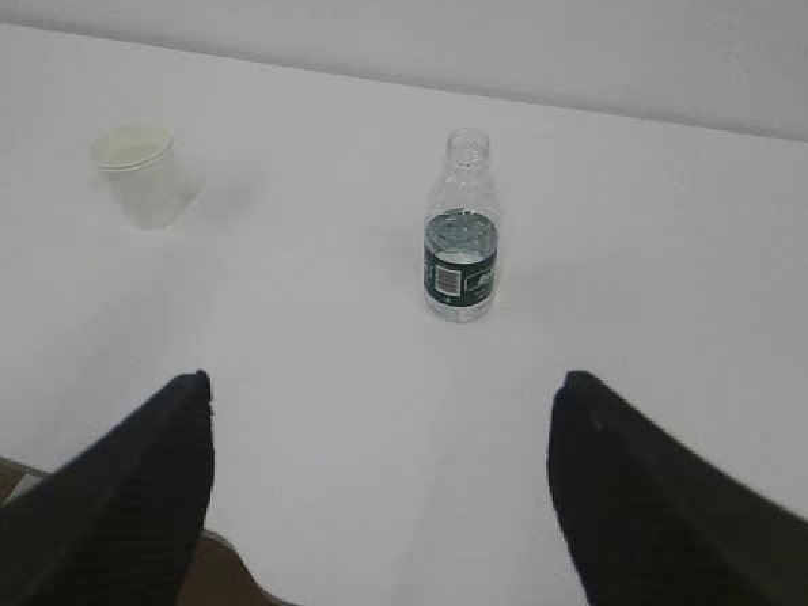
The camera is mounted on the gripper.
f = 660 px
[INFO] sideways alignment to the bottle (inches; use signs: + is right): 2.8
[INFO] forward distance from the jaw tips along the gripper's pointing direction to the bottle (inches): 14.1
